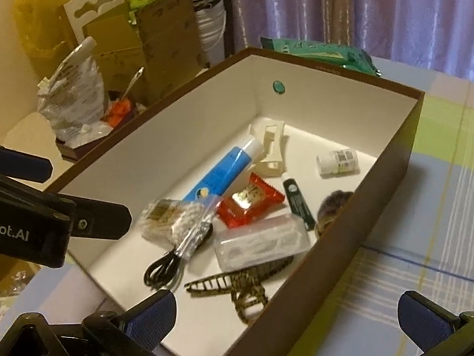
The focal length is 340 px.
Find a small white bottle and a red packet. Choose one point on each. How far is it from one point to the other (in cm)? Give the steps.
Small white bottle: pixel (339, 161), depth ≈ 39.2 cm
Red packet: pixel (249, 203), depth ≈ 35.8 cm
Gap across the image ≈ 11.4 cm
Depth gap = 39.2 − 35.8 = 3.4 cm
Distance = √(gap across the image² + depth gap²) = √(11.4² + 3.4²) = 11.9 cm
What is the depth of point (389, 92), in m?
0.35
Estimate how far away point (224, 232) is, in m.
0.33
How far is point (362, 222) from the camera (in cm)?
29.3
